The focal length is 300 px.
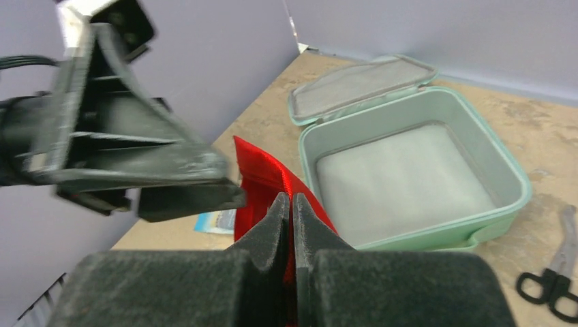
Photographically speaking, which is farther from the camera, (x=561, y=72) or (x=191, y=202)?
(x=561, y=72)

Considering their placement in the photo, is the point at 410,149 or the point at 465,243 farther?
the point at 410,149

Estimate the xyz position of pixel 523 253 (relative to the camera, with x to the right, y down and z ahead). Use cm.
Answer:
(28.5, 10.6, 36.5)

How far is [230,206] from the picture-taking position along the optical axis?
0.657ft

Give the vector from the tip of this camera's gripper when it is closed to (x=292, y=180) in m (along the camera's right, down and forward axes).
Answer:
(0.001, -0.009, 0.008)

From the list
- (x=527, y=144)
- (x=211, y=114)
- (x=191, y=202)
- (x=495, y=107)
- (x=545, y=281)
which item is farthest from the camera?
(x=211, y=114)

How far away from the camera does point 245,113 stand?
68.6 cm

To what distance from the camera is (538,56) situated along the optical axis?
47.2 cm

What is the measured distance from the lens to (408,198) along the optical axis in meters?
0.444

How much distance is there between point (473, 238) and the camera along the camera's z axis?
33.5 centimetres

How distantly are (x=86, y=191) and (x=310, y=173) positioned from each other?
1.025 ft

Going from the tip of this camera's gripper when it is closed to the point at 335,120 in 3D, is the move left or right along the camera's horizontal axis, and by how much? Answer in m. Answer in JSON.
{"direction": "right", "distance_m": 0.067}

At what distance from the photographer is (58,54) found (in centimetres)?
42.7

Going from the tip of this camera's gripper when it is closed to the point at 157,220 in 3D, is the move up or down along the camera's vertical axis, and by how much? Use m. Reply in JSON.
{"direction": "down", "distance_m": 0.021}

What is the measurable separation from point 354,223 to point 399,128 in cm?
19.0

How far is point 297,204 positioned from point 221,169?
5.3 cm

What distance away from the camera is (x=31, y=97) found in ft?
0.606

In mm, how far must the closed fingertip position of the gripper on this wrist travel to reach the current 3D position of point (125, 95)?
113

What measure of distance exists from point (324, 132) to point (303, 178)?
91 millimetres

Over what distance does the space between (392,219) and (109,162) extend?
0.375 meters

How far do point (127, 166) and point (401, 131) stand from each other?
0.458 meters

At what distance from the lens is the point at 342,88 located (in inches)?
20.45

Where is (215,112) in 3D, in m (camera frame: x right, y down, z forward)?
(-0.181, -0.128, 0.673)

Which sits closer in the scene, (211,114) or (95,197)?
(95,197)

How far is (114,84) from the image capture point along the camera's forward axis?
16.6 centimetres

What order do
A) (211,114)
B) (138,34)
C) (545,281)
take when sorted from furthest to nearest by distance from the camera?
(211,114) > (545,281) > (138,34)

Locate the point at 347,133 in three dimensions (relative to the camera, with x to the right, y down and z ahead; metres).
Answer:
(0.091, -0.059, 0.504)
